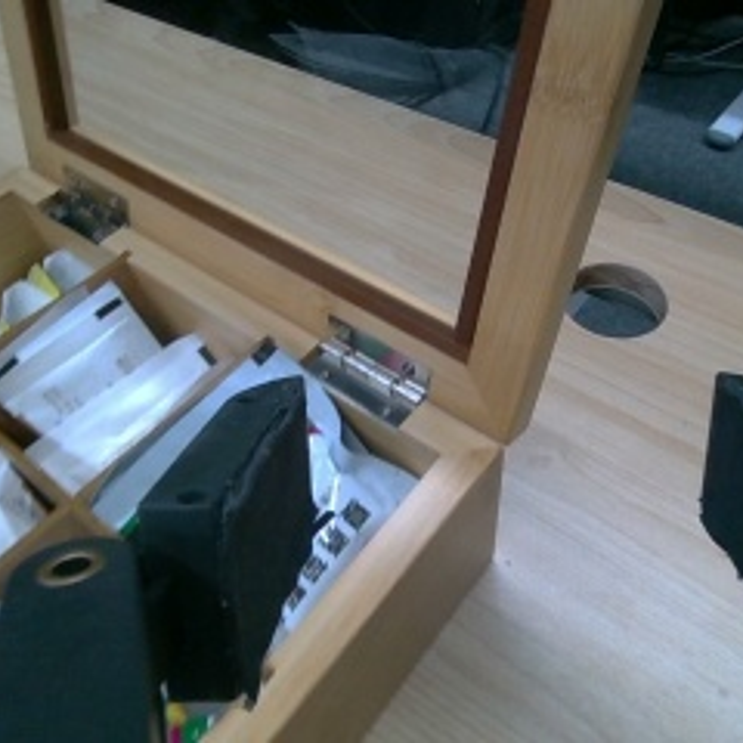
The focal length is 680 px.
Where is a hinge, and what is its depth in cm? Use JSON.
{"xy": [363, 369], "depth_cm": 19.9}
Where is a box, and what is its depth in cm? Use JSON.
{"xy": [239, 273], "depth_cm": 22.0}
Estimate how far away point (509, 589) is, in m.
0.234
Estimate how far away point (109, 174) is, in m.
0.240
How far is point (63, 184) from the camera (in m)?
0.258
